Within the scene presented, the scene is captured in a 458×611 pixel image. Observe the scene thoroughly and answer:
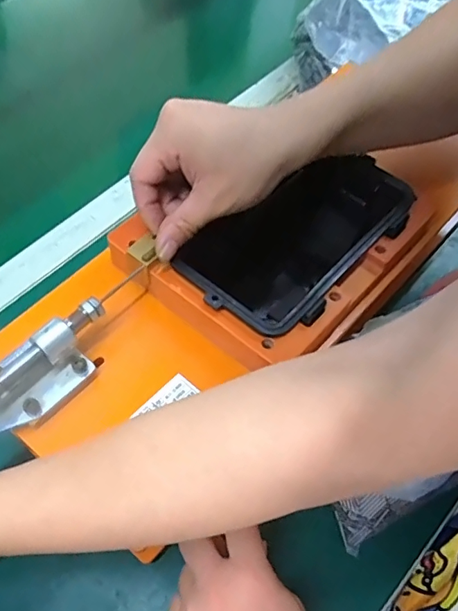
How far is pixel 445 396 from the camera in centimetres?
15.8

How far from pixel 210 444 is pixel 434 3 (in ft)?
1.838

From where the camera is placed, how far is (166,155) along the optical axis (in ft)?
1.012

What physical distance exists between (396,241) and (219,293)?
0.453ft

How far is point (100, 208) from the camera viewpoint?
51.2 cm

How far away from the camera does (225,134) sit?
1.002 ft

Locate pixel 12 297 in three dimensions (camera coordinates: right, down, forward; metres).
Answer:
(-0.202, -0.003, 0.440)

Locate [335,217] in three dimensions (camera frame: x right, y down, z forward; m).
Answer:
(0.087, -0.065, 0.433)

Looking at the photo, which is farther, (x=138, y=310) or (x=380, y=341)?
(x=138, y=310)

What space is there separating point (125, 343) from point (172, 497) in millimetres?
183

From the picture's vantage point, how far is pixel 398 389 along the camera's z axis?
16.6 centimetres

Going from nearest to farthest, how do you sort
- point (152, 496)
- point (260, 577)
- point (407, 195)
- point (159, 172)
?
point (152, 496), point (260, 577), point (159, 172), point (407, 195)

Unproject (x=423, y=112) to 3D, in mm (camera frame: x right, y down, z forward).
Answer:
(141, -133, 404)

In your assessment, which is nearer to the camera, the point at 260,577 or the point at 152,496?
the point at 152,496

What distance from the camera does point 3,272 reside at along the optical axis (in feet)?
1.508

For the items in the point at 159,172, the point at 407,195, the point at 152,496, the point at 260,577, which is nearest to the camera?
the point at 152,496

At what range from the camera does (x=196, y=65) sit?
6.547 ft

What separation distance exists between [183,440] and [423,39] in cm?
32.9

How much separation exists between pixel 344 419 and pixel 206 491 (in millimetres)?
55

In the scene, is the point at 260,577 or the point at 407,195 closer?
the point at 260,577

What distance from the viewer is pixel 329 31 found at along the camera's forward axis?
58.2cm

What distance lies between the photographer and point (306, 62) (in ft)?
1.988

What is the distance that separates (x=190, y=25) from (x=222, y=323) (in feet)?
5.836
